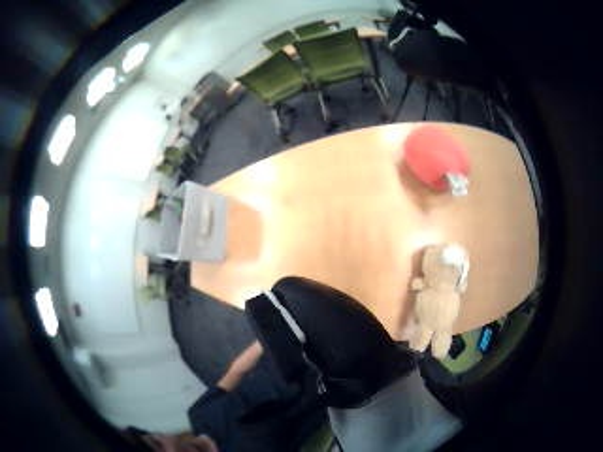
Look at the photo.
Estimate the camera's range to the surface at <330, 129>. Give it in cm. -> It's 113.0 centimetres away.
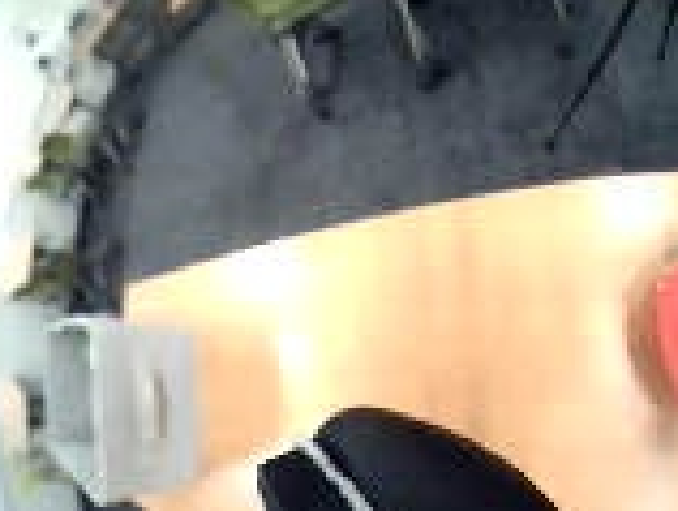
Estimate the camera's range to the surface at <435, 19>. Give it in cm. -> It's 122.6 centimetres away.
